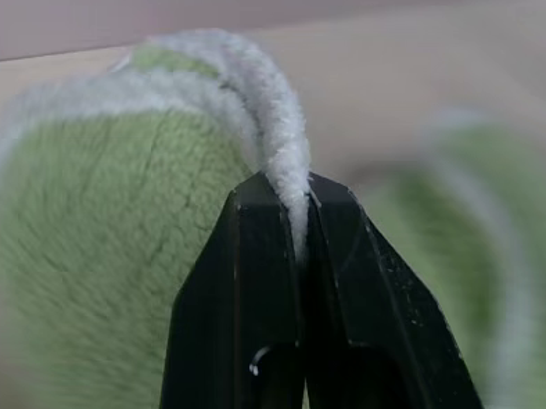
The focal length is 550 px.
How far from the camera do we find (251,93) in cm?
10.1

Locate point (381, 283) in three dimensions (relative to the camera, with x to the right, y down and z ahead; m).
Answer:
(0.013, 0.009, 0.068)

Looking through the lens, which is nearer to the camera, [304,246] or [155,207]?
[304,246]

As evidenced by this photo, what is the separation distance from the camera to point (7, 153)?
0.119 metres

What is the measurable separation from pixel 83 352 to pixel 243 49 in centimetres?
6.5

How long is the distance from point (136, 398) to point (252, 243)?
0.043m

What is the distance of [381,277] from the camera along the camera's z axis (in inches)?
2.71

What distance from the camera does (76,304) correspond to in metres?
0.103

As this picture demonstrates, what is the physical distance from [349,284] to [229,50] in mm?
61

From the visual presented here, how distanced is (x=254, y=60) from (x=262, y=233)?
46mm

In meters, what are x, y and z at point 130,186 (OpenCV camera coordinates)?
(-0.028, -0.004, 0.106)

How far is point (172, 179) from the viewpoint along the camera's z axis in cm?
10.4

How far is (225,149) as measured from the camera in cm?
10.3

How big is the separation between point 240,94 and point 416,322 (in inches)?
2.21

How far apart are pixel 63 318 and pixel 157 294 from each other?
21 mm

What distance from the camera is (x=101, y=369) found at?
0.322 ft

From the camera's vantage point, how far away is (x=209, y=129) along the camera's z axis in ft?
0.344

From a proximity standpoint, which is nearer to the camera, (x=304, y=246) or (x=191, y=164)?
(x=304, y=246)

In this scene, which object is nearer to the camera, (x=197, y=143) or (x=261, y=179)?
(x=261, y=179)

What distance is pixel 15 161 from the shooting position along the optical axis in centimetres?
11.7

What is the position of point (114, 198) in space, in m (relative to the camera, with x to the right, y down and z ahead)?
(-0.031, -0.001, 0.106)
